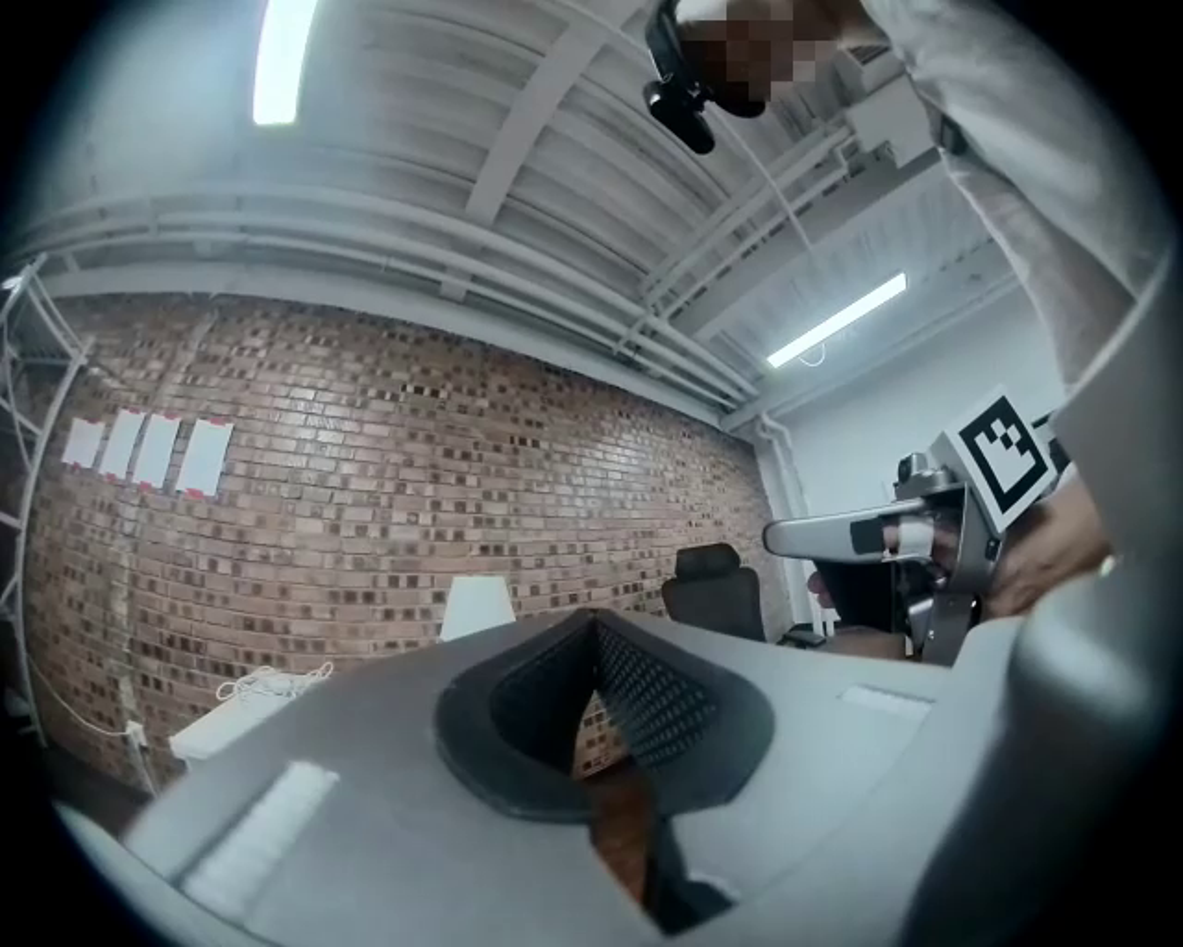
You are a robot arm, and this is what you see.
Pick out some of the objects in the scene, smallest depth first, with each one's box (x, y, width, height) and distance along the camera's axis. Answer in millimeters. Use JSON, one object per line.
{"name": "white lampshade", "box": [440, 577, 76, 65], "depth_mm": 644}
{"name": "black office chair", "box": [662, 544, 105, 98], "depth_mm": 1335}

